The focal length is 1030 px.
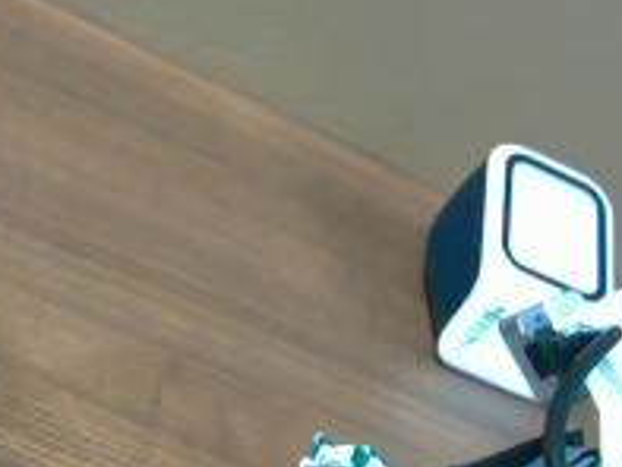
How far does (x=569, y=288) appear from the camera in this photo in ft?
2.017

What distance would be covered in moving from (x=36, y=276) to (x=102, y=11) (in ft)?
0.889

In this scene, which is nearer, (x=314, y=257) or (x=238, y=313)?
(x=238, y=313)

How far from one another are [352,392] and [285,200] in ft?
0.505

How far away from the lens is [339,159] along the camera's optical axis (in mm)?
734

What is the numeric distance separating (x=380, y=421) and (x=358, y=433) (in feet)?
0.073

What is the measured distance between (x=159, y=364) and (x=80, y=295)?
0.052m

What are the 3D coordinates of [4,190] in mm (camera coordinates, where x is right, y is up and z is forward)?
(-157, 23, 516)

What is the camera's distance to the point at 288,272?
23.70 inches

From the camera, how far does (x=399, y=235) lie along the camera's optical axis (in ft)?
2.304

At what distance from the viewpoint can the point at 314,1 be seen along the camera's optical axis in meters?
0.695

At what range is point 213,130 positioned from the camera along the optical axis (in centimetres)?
67.3

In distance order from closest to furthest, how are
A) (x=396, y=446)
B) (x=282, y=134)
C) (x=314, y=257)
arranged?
1. (x=396, y=446)
2. (x=314, y=257)
3. (x=282, y=134)

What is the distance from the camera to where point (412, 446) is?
1.796 feet

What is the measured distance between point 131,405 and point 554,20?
0.393 m

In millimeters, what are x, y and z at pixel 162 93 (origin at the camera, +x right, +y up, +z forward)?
(-97, 90, 673)

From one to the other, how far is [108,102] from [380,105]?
7.74 inches

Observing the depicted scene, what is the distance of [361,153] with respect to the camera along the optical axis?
758 millimetres

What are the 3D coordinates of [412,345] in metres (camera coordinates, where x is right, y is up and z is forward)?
(0.055, -0.065, 0.613)

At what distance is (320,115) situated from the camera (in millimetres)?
743

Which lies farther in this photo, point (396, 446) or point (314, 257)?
point (314, 257)

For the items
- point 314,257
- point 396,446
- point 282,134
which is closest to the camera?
point 396,446
